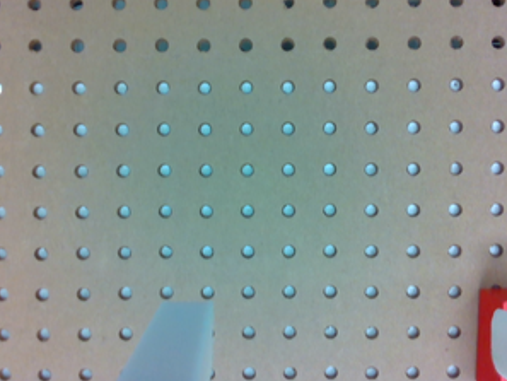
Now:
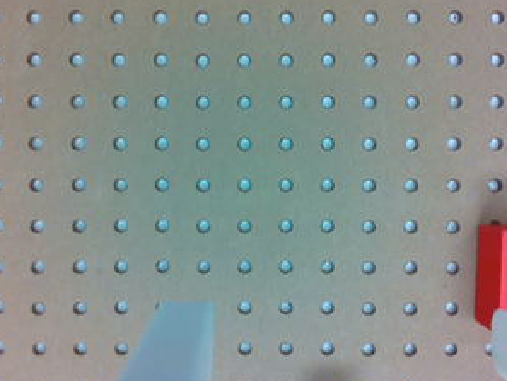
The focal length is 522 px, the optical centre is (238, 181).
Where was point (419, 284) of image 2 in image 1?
[421, 347]
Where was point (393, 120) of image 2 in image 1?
[394, 187]
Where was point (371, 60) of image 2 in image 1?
[372, 128]
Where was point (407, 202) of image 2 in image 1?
[409, 267]
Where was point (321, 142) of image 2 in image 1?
[323, 208]
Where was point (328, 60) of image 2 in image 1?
[330, 128]
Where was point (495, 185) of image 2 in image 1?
[496, 250]
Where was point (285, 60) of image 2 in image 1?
[287, 128]
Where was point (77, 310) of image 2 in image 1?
[83, 376]
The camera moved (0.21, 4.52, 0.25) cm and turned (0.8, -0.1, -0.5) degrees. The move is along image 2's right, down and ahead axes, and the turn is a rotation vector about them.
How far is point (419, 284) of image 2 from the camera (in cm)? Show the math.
Match in image 1: (421, 347)
Lens distortion: small
Corrected for the turn = (421, 347) rotated by (-0.8, 0.1, 0.5) degrees = (421, 357)
Shift in y = 357 - 284 = 73 px
Pixels from centre = 357 - 181 = 176 px
Depth = (focal length * move down - pixels from centre * move ahead) / shift = (522 * 4.52 - 176 * 0.25) / 73 = (2359.44 - 44) / 73 = 2315.44 / 73 = 31.7 cm
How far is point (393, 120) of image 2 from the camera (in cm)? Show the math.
Match in image 1: (394, 187)
Lens distortion: small
Corrected for the turn = (394, 187) rotated by (-0.8, 0.1, 0.5) degrees = (395, 196)
Shift in y = 196 - 120 = 76 px
Pixels from centre = 196 - 181 = 15 px
Depth = (focal length * move down - pixels from centre * move ahead) / shift = (522 * 4.52 - 15 * 0.25) / 76 = (2359.44 - 3.75) / 76 = 2355.69 / 76 = 31.0 cm
